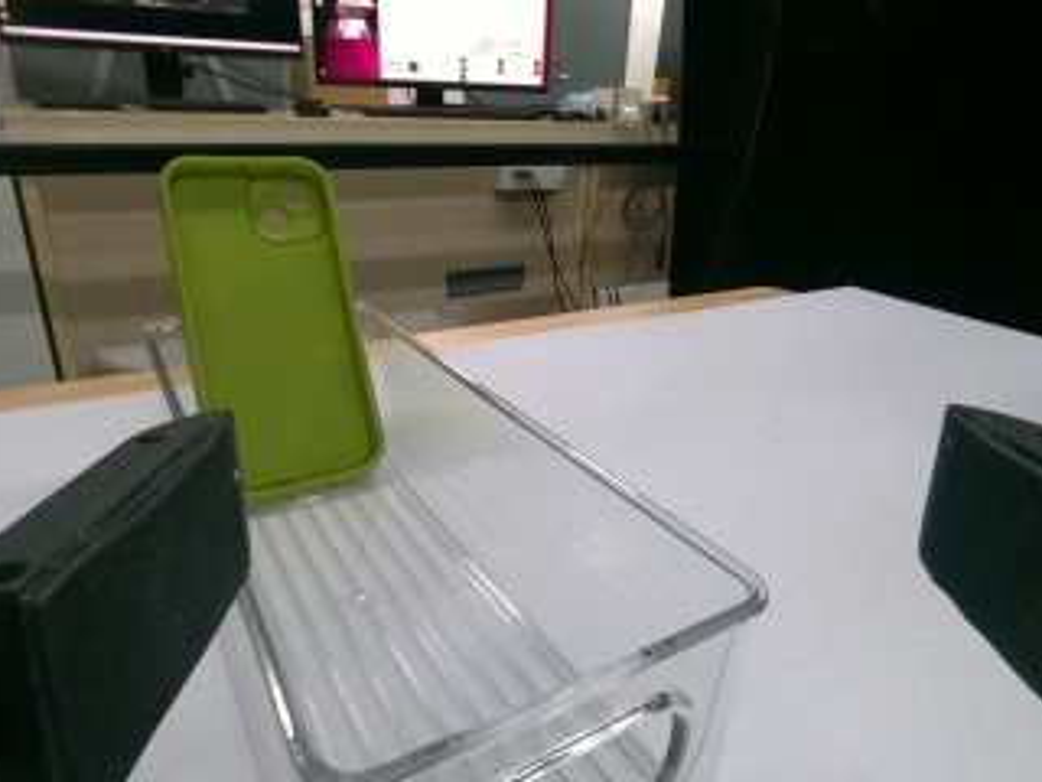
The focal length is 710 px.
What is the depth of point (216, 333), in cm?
30.9
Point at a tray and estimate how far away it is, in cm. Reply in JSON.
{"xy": [665, 578], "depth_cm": 17.6}
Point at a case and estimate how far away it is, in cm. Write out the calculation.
Location: (271, 327)
Edges: (238, 160), (305, 492)
Span in pixels = sqrt((305 - 238)^2 + (492 - 160)^2) = 339 px
Real span ≈ 15.5 cm
Depth = focal length * real span / span in pixels = 710 * 15.5 / 339 = 32.5 cm
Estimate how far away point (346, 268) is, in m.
0.34
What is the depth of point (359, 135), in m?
1.43
